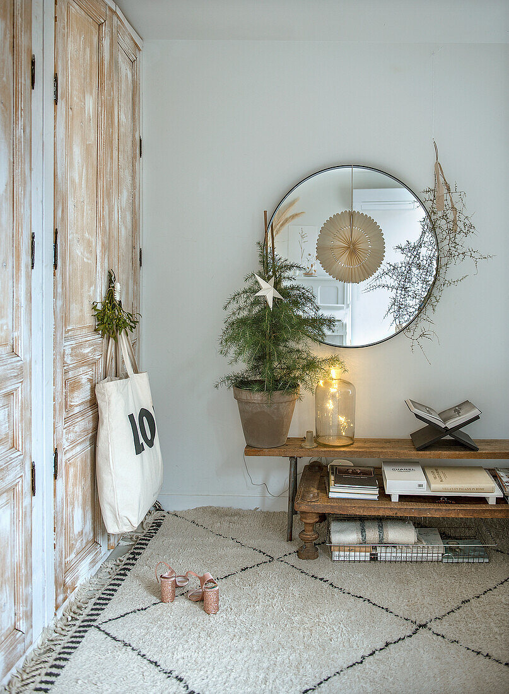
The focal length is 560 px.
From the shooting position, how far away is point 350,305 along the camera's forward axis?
2725mm

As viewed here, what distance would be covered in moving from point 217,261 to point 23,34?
54.5 inches

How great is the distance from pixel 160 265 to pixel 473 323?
159 centimetres

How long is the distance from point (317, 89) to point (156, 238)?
1.09m

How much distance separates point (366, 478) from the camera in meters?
2.50

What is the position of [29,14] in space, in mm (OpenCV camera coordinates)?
(-671, -990, 1659)

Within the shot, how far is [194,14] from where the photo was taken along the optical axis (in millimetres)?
2482

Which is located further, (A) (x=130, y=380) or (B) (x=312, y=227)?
(B) (x=312, y=227)

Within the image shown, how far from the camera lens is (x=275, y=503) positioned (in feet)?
9.52

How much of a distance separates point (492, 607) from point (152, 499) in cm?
137

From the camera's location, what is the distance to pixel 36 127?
5.62ft

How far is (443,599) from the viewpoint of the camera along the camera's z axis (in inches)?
80.9

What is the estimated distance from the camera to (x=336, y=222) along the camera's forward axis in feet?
8.88

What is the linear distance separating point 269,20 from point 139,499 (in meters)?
2.16

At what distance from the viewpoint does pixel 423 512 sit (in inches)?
92.3

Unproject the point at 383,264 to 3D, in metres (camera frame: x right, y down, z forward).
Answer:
(0.63, -0.40, 2.70)

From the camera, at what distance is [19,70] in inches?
63.7

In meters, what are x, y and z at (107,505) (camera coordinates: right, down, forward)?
(-0.56, 0.60, 2.11)

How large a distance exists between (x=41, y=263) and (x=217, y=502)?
1.66 metres

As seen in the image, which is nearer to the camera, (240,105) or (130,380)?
(130,380)
